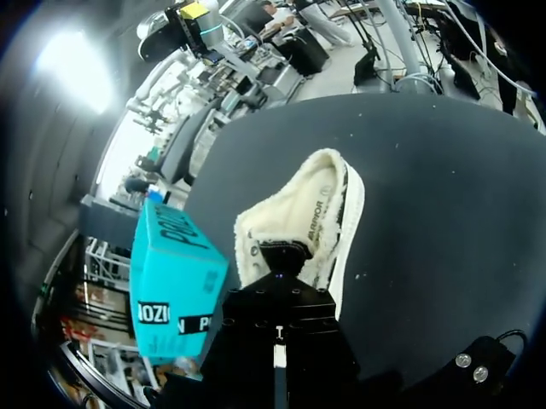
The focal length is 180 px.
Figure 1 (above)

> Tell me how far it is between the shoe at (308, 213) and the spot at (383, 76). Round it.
107 centimetres.
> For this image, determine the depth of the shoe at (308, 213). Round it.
21 centimetres.
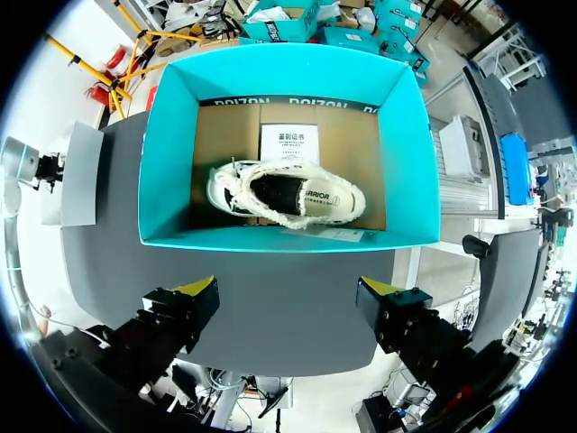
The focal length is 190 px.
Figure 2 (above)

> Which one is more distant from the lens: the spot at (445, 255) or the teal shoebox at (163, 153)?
The spot at (445, 255).
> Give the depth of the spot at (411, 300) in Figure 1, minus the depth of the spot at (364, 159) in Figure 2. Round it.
-22 centimetres.
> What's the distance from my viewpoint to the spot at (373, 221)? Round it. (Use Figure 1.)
18 centimetres.
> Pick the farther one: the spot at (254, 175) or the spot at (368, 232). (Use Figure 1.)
The spot at (254, 175).
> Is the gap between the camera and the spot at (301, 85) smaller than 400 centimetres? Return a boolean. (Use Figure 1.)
True
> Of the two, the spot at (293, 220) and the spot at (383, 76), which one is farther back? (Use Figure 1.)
The spot at (383, 76).
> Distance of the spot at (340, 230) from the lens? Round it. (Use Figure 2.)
30 centimetres.
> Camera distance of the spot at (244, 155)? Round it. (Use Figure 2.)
34 centimetres.
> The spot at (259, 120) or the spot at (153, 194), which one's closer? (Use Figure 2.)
The spot at (153, 194).
